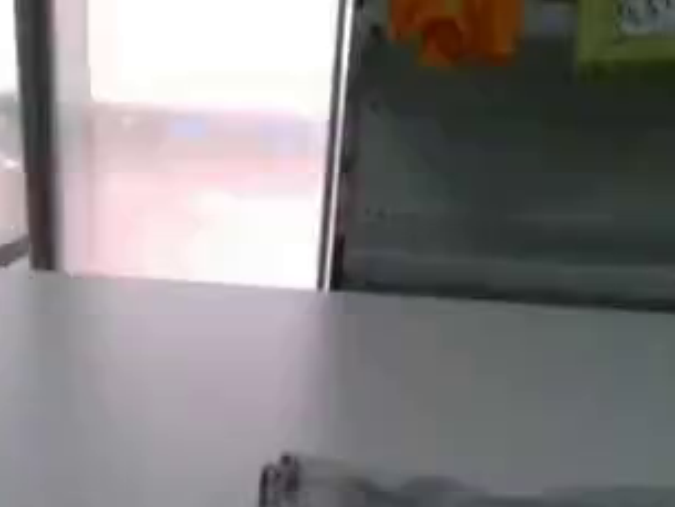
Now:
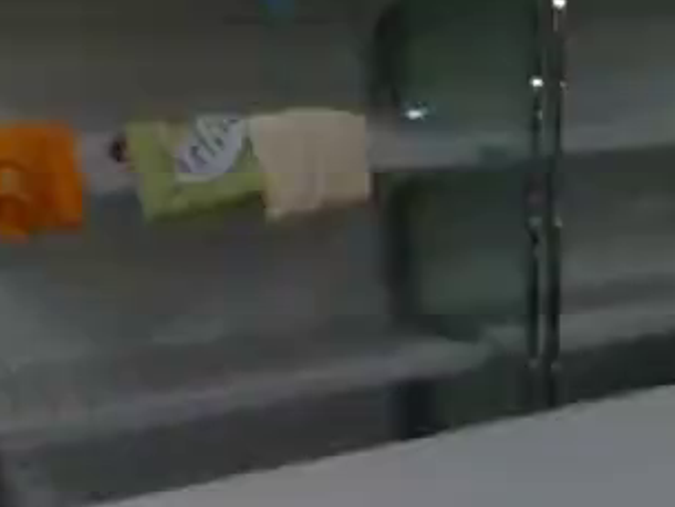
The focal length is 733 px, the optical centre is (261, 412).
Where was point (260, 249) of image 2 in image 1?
[657, 139]
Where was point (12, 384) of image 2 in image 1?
[371, 224]
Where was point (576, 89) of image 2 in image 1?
out of view
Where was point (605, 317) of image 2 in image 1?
out of view
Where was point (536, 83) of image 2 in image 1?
out of view
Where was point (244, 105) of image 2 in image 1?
out of view
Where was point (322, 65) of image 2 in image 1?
out of view
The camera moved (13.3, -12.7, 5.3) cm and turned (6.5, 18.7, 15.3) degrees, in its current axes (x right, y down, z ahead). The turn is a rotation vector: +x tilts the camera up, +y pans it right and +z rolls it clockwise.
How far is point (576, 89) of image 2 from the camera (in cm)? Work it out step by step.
Match in image 1: out of view, so can't triangulate
Depth: about 171.3 cm
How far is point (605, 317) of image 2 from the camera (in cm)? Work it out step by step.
Match in image 1: out of view, so can't triangulate
Depth: about 151.5 cm
